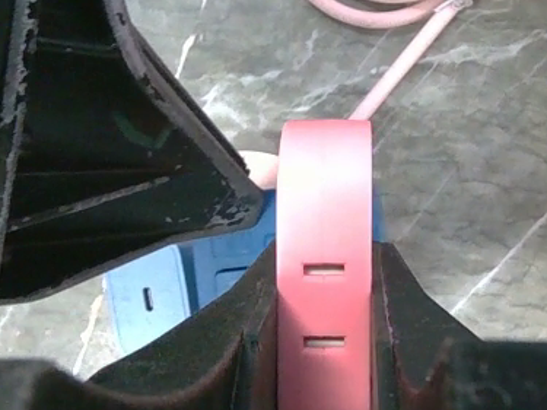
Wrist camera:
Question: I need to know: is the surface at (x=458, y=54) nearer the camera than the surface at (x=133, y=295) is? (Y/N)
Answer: N

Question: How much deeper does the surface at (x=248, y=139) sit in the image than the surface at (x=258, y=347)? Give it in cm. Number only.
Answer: 19.3

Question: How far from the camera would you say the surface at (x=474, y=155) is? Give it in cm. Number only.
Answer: 26.8

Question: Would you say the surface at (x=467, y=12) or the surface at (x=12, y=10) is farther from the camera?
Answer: surface at (x=467, y=12)

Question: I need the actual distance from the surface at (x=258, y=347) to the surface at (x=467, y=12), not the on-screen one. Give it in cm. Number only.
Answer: 21.9

